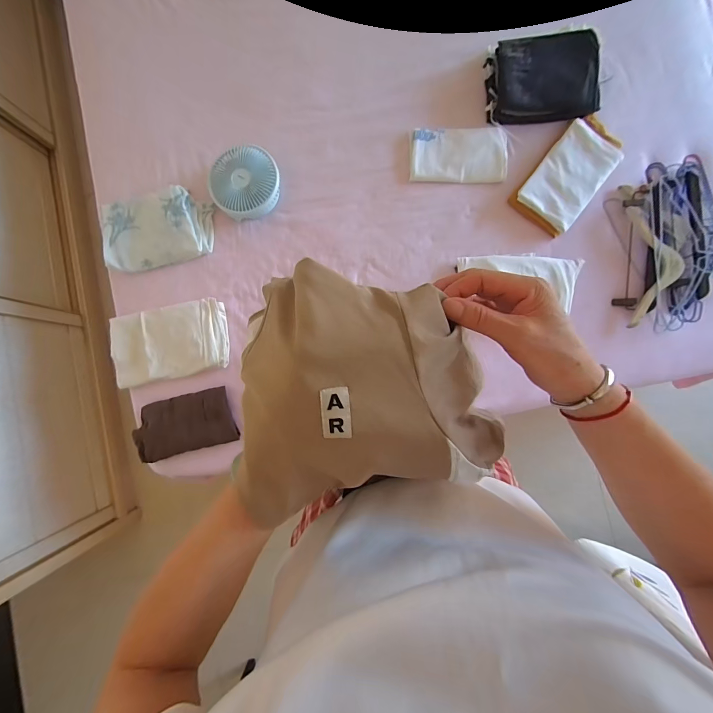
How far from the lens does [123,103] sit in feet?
3.070

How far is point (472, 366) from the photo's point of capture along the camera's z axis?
0.328m

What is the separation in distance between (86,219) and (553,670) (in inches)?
73.58

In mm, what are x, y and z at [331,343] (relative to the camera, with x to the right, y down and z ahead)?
(-17, -9, 227)

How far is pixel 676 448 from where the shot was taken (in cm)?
25.1

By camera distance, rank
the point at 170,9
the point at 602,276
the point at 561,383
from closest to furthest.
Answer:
the point at 561,383, the point at 602,276, the point at 170,9

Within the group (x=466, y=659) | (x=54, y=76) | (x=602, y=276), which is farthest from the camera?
(x=54, y=76)

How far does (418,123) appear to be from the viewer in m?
0.914

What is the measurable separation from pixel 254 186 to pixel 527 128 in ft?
2.429

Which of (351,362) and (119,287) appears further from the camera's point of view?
(119,287)

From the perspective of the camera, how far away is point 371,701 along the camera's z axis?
0.532 ft

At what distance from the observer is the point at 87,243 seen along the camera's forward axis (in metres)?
1.378

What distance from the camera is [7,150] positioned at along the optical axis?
45.82 inches

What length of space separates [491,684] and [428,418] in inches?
5.52

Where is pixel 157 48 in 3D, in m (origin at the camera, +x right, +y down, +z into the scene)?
(-0.564, -0.874, 0.945)

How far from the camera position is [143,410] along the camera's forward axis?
87.4cm

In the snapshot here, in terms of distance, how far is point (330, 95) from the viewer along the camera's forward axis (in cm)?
91.1

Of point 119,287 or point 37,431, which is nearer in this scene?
point 119,287

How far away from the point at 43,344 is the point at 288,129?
3.454 ft

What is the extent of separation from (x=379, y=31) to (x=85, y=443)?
1581mm

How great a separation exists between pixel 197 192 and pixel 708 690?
1.131 metres

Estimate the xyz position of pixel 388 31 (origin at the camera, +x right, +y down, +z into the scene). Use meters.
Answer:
(0.088, -0.882, 0.904)

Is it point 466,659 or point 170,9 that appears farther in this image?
point 170,9
